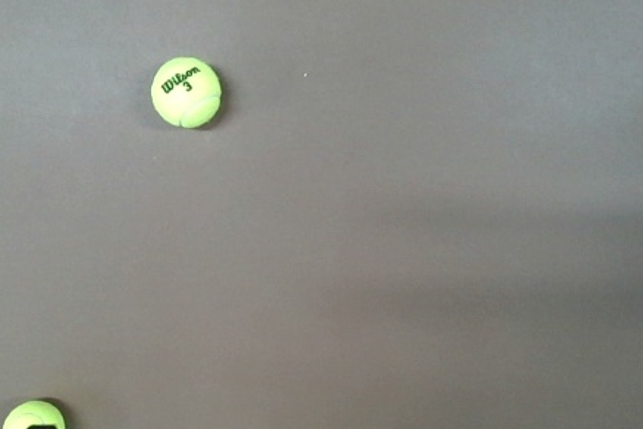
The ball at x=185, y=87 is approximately 0.067 m in width.
